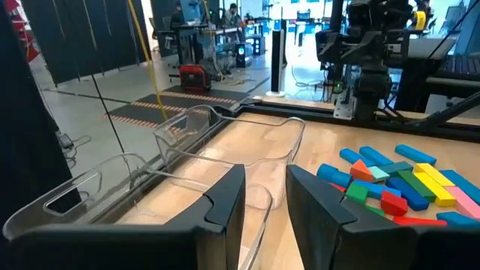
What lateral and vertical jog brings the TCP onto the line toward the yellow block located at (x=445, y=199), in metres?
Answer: 0.314 meters to the right / 0.169 meters down
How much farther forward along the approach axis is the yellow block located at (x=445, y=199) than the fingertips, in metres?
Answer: around 0.231 meters
